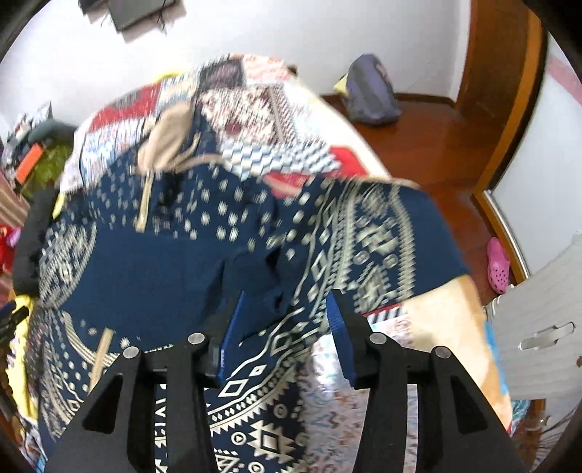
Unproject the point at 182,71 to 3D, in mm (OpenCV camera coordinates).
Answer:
(-616, -1024, 971)

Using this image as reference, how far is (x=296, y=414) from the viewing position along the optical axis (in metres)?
0.128

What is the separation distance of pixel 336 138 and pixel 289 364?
0.370 m

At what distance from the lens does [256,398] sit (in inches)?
5.61

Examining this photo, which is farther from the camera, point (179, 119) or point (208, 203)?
point (179, 119)

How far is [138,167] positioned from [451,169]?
130.4 centimetres

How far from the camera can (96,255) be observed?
235 millimetres

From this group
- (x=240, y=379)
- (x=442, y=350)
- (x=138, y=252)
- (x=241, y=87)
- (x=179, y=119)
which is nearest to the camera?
(x=442, y=350)

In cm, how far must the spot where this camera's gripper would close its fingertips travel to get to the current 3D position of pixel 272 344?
6.2

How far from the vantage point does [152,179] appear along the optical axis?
0.859ft

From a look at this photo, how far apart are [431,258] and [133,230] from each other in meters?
0.357

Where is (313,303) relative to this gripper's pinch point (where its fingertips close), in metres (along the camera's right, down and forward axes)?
(0.024, 0.017, 0.057)

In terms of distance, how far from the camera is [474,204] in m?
0.763

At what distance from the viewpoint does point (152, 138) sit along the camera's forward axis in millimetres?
291

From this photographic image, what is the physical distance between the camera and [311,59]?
1.041 meters

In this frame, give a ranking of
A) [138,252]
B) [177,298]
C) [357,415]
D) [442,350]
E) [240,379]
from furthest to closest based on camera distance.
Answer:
1. [138,252]
2. [177,298]
3. [240,379]
4. [357,415]
5. [442,350]

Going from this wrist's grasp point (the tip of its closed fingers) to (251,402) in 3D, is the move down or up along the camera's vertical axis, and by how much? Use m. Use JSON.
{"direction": "down", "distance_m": 0.090}

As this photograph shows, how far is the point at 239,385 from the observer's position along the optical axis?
153 millimetres

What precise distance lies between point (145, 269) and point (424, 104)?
6.417ft

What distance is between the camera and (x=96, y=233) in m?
0.250

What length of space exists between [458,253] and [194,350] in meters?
0.281

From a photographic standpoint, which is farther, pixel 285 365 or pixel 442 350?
pixel 285 365

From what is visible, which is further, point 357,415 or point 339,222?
point 339,222

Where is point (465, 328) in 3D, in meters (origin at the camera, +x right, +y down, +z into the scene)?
(0.177, 0.086, 0.153)

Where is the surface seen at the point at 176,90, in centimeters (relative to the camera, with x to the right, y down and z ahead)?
(-32.7, -45.4, 51.2)

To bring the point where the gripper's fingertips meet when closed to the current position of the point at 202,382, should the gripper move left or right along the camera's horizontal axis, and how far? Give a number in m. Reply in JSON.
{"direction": "left", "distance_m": 0.029}

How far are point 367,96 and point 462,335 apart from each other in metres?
1.295
